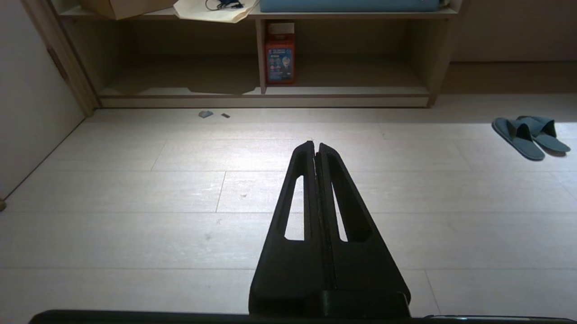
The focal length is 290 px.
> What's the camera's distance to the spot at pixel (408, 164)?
111.7 cm
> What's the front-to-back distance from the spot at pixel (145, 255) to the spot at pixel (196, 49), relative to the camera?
90.2 cm
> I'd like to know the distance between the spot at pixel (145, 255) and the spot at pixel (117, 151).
55.7 cm
